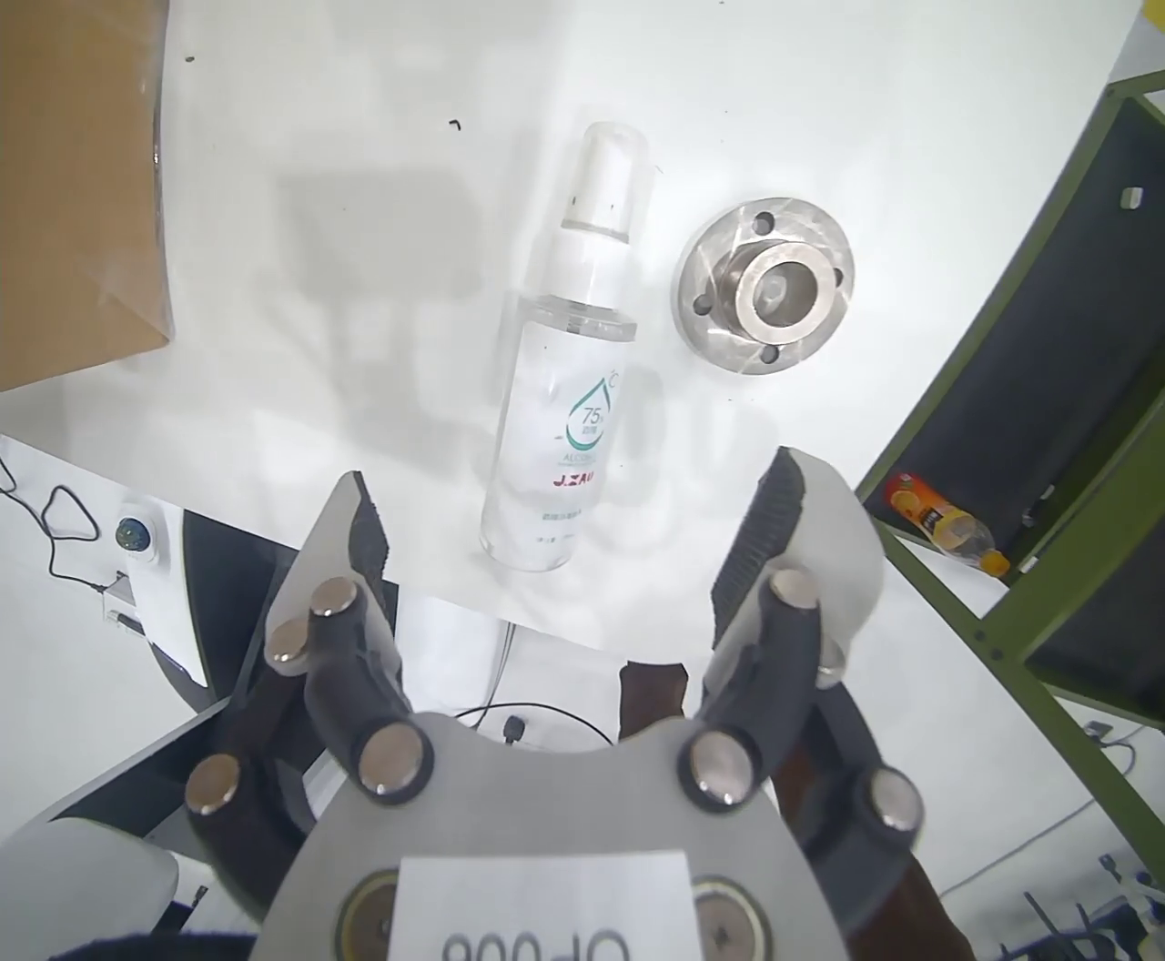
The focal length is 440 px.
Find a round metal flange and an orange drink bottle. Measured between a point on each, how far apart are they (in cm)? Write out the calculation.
Round metal flange: at (763, 285), depth ≈ 14.4 cm
Orange drink bottle: at (947, 526), depth ≈ 59.8 cm
Gap in the image plane ≈ 51.0 cm
Depth gap = 59.8 - 14.4 = 45.4 cm
Total distance = sqrt(gap in the image plane^2 + depth gap^2) = sqrt(51.0^2 + 45.4^2) = 68.3 cm
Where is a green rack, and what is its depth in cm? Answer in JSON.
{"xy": [1029, 439], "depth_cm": 64.1}
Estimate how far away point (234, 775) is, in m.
0.06
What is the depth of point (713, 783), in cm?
5.4
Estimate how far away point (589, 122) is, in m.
0.14
